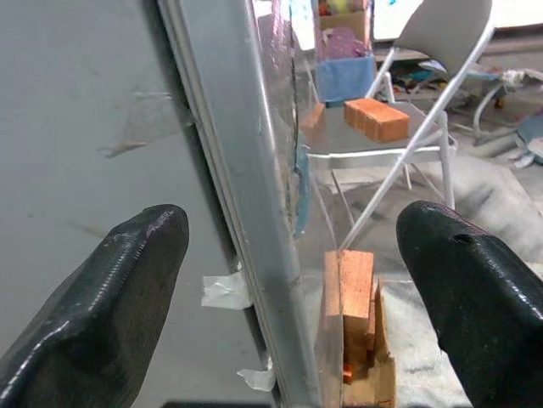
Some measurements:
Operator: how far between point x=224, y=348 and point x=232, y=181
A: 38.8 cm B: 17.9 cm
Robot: B
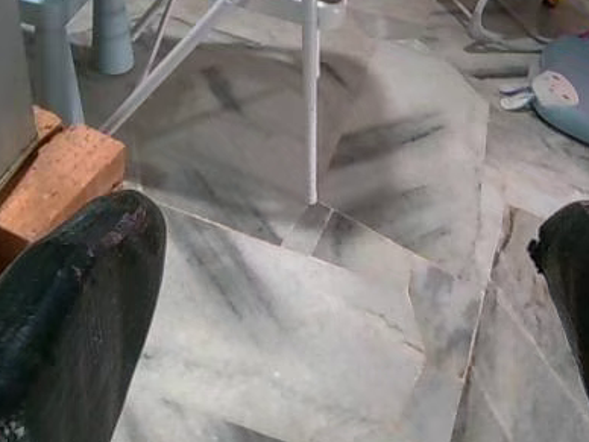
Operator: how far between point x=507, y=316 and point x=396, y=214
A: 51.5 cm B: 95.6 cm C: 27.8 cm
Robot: C
